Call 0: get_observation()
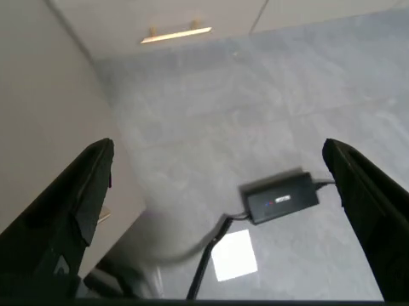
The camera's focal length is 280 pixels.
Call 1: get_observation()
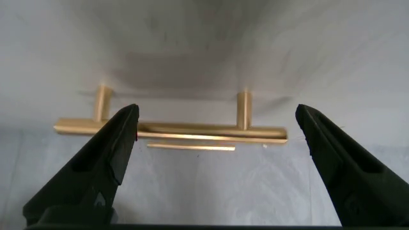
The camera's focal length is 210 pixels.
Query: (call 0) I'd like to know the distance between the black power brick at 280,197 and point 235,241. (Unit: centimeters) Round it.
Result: 18
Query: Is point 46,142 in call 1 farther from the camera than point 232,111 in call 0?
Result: No.
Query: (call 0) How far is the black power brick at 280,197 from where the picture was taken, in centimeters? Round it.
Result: 78
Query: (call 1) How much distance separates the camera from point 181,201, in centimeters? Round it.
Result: 50
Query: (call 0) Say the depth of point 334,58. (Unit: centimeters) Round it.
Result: 85
